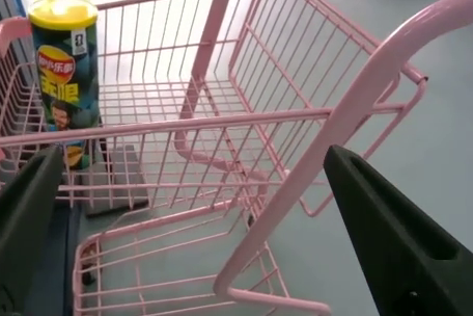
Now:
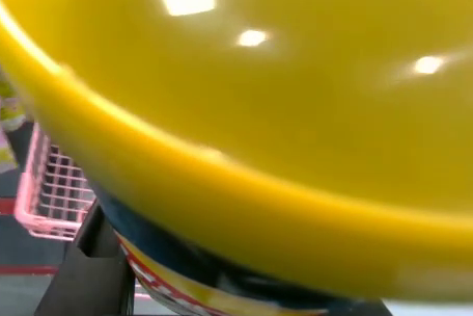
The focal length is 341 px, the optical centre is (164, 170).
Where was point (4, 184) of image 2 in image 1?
out of view
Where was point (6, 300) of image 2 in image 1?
out of view
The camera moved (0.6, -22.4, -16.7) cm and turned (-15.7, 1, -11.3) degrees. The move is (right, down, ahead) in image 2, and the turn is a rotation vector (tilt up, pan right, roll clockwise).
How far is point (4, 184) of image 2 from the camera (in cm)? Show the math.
Match in image 1: out of view, so can't triangulate
Depth by eye ≈ 71.8 cm
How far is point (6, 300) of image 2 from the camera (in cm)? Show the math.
Match in image 1: out of view, so can't triangulate
Depth by eye ≈ 110.9 cm
